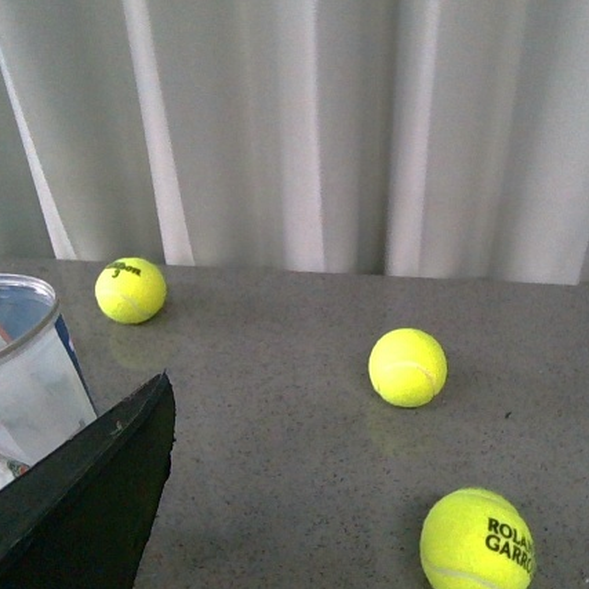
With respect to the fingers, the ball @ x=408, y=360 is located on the right.
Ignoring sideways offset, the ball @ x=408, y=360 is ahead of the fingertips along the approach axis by 28 cm.
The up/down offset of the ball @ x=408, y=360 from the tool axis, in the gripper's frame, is 22 cm down.
